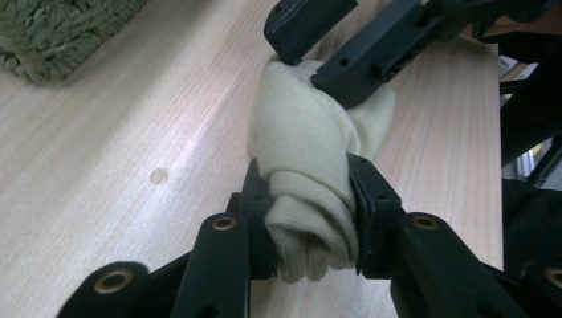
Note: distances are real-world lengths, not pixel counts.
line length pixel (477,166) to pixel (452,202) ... 0.031 m
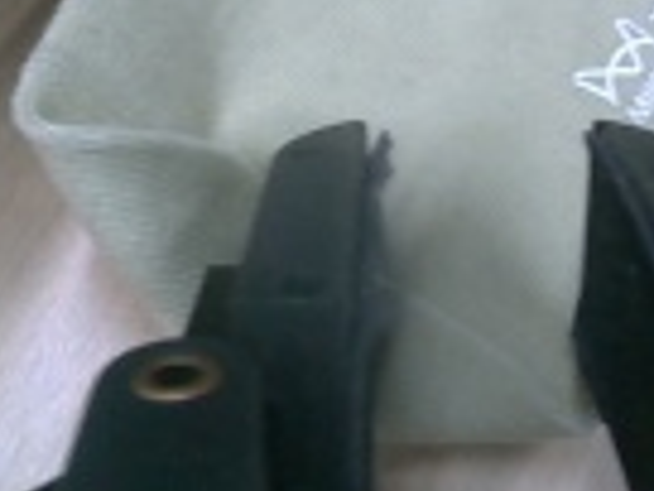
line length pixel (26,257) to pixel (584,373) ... 0.059 m
